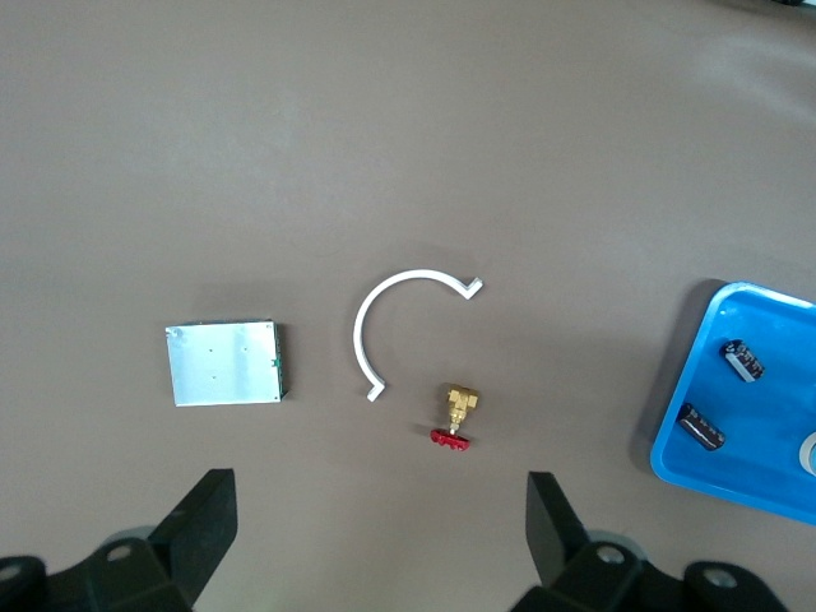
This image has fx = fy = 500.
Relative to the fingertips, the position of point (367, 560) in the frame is lower.
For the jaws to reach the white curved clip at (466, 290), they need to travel 7.4 cm to the right, 5.0 cm up and 43.4 cm forward.
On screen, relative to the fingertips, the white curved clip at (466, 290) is higher.
